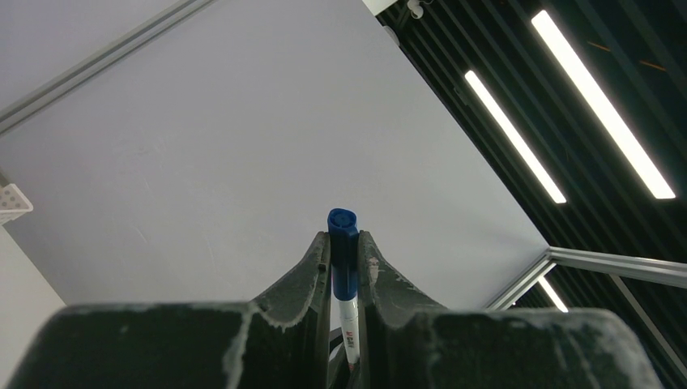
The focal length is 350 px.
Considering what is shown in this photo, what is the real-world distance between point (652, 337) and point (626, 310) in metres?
0.200

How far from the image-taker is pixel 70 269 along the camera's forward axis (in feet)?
2.454

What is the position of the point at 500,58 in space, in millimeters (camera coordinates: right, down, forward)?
(892, -808, 2052)

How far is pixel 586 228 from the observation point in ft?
7.521

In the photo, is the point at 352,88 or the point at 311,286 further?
the point at 352,88

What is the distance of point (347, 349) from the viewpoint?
0.186m

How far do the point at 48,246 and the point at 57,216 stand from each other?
2.60 inches

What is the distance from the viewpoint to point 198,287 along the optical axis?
0.782 m

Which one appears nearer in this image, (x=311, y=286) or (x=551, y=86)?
(x=311, y=286)

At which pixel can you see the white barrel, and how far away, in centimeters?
[349, 323], 16.8 centimeters

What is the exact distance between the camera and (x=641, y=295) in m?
2.312

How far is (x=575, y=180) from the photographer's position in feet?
7.000

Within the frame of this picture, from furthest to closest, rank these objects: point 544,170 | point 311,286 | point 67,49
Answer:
point 544,170, point 67,49, point 311,286

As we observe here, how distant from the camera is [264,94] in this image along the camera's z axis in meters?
0.829

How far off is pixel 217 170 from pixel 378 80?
44.3 centimetres

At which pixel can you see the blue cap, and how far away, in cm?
(343, 223), 14.3 cm

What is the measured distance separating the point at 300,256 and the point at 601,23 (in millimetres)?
1574

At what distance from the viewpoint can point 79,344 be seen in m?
0.032

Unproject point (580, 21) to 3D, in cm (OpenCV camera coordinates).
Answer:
(101.7, -76.6, 152.3)
